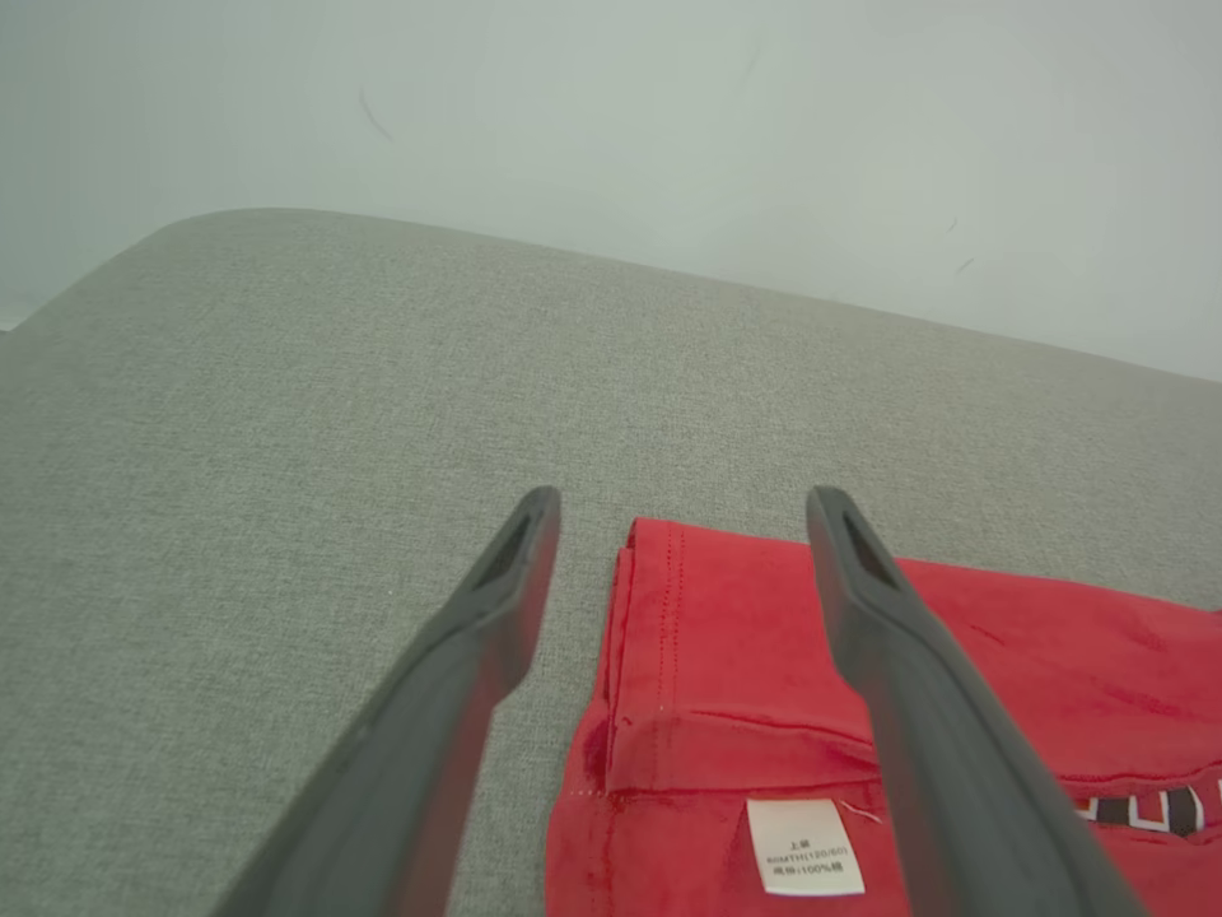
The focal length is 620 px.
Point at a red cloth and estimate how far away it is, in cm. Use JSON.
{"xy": [1162, 696], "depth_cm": 22.4}
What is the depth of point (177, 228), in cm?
39.3
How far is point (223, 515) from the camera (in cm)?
21.8
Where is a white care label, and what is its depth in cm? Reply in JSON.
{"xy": [800, 838], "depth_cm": 16.1}
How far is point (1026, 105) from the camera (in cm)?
52.9
